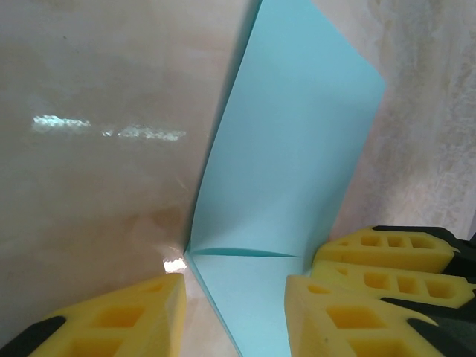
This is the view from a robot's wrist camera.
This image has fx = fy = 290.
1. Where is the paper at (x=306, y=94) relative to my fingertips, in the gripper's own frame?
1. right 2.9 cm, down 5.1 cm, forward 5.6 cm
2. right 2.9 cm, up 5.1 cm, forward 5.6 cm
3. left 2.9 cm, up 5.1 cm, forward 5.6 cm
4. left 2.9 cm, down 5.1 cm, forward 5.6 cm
2.
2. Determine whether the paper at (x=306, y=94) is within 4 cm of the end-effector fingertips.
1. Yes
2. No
2.
